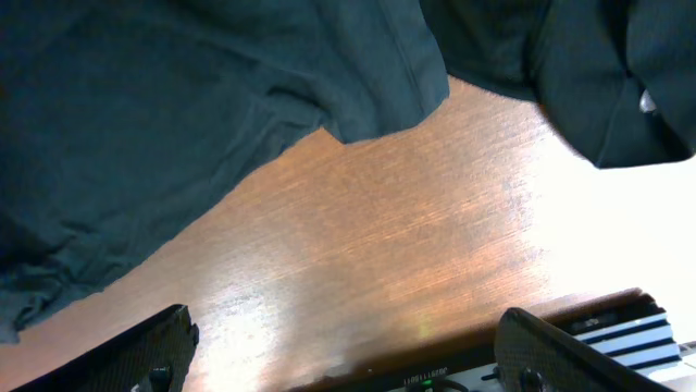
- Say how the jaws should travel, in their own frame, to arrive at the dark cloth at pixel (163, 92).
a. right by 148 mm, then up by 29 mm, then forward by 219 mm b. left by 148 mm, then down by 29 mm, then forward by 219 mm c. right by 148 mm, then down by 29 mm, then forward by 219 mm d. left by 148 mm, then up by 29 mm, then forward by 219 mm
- d
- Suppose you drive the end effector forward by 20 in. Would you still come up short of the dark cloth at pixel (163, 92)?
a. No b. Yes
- a
